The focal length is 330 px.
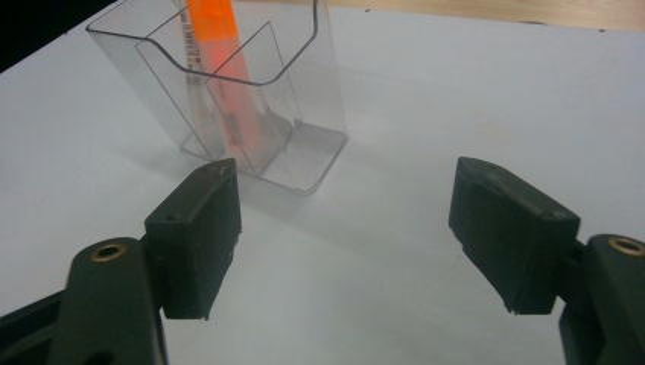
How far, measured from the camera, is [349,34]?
1.063ft

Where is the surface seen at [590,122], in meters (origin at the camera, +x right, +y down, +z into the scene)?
(0.171, -0.038, 0.208)

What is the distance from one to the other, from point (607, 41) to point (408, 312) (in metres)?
0.261

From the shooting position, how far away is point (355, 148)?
23.1 cm

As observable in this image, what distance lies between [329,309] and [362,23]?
0.280 meters

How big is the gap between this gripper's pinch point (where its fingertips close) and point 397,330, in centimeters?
8.1

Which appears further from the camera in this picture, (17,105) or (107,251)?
(17,105)

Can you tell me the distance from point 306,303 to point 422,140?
129 millimetres

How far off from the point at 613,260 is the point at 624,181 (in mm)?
163

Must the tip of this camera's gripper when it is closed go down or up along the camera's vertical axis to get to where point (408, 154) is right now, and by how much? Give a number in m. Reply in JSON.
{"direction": "up", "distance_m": 0.025}

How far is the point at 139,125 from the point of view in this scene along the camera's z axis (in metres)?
0.293

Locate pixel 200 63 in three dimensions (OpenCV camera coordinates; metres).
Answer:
(-0.077, -0.075, 0.208)

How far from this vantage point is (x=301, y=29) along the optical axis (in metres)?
0.184

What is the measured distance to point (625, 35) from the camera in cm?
25.0

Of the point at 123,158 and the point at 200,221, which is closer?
the point at 200,221

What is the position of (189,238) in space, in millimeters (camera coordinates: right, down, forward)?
(-28, 12, 69)

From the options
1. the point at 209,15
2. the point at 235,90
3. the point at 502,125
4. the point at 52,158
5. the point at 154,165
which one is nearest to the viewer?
the point at 235,90

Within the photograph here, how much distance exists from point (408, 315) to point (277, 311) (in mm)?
65

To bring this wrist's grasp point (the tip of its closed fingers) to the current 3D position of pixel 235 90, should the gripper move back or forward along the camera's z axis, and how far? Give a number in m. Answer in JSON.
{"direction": "forward", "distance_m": 0.042}

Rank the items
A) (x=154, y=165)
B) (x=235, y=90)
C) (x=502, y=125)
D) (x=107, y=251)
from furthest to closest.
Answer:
(x=154, y=165)
(x=502, y=125)
(x=235, y=90)
(x=107, y=251)

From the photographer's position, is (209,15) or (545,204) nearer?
(545,204)

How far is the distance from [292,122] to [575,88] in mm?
203

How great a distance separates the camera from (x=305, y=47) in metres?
0.155

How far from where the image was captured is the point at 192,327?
173 millimetres

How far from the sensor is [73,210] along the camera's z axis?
24.2 centimetres

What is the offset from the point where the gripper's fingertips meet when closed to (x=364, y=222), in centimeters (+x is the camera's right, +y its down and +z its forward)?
(1.6, 1.7, 8.0)

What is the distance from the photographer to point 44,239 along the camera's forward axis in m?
0.229
